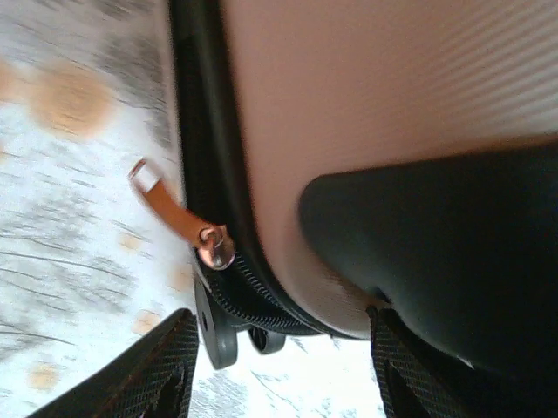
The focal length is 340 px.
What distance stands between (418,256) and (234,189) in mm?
66

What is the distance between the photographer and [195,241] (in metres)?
0.109

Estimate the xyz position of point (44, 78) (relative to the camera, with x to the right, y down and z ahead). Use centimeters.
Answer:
(-13.1, -7.2, 18.7)

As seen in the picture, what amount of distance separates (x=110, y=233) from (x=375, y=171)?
0.184 metres

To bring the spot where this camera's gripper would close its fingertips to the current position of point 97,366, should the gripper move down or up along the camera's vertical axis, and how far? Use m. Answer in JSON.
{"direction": "down", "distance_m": 0.065}

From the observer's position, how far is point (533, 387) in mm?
51

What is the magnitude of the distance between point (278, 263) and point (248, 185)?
0.027 meters

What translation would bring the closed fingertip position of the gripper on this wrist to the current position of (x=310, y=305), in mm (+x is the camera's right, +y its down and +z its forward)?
(8, -3, 11)

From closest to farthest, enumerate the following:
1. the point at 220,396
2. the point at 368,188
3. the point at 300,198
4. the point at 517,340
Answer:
1. the point at 517,340
2. the point at 368,188
3. the point at 300,198
4. the point at 220,396

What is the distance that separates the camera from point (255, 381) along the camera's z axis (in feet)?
0.826

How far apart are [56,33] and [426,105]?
212 millimetres

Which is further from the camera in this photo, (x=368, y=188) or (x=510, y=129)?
(x=368, y=188)

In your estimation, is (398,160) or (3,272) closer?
(398,160)

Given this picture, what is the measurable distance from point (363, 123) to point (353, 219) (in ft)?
0.071

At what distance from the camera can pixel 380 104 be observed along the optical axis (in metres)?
0.071

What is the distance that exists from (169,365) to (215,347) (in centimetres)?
11.9

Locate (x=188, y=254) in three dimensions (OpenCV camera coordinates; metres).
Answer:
(-0.060, 0.031, 0.226)

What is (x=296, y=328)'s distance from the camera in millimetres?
132

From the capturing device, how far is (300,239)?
10.0 cm

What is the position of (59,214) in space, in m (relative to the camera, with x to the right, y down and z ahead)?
(-0.127, 0.004, 0.195)

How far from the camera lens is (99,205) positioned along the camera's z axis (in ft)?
0.665

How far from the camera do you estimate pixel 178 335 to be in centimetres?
8.3

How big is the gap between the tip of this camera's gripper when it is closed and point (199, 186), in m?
0.059

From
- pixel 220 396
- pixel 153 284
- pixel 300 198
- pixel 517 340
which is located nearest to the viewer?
pixel 517 340

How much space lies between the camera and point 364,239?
7.6 centimetres

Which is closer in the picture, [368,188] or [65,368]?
[368,188]

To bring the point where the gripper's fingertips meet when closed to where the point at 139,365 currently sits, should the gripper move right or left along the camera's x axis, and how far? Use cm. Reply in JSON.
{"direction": "left", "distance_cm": 2.8}
